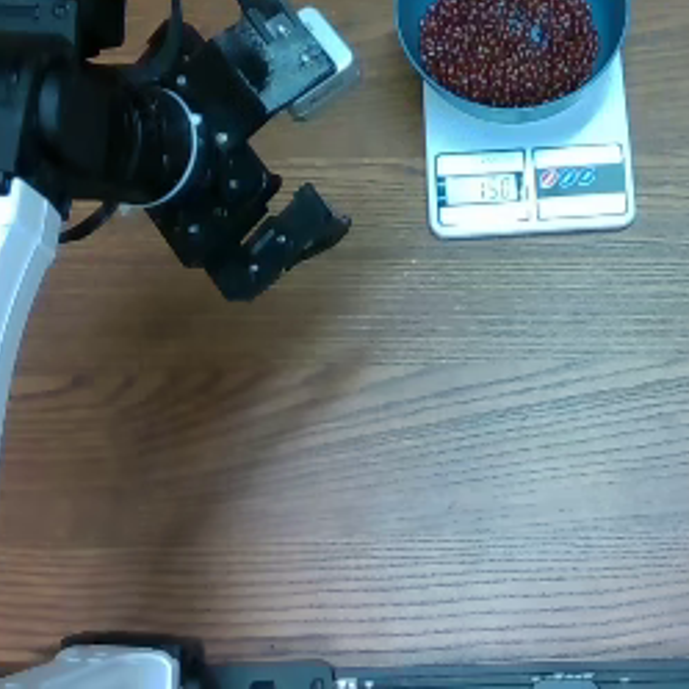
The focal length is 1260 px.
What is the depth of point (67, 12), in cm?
50.7
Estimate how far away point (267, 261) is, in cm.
61.0
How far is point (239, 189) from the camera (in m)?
0.597
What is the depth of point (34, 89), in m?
0.445
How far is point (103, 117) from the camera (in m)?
0.503
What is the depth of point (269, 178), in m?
0.591
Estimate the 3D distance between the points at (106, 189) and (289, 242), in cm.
9.1
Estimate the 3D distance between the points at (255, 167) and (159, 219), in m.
0.063
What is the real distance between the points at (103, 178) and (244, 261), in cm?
9.3
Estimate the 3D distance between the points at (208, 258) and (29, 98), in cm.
17.9
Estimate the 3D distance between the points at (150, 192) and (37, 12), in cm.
10.4
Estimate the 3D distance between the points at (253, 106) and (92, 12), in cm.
18.3
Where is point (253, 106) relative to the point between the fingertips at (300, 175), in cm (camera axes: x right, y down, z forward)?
-2.7, -3.9, 0.6
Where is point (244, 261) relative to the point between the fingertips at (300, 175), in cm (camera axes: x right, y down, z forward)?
-1.4, 4.3, -8.7
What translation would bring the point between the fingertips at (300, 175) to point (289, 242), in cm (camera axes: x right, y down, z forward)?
1.0, 3.3, -9.8
